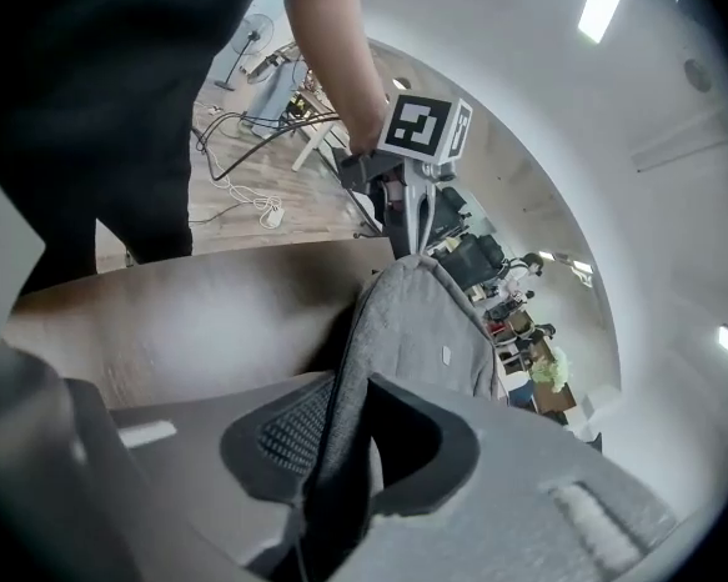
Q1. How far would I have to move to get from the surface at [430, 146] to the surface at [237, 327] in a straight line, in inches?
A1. 9.0 inches.

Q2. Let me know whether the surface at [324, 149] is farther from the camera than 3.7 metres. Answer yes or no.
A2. No.

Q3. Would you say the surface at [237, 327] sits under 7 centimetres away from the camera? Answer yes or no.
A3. No.

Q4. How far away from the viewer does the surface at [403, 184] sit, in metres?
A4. 0.171 metres.

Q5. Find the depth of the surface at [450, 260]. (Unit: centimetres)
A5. 181.4 centimetres.

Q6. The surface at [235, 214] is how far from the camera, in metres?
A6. 0.985 metres.

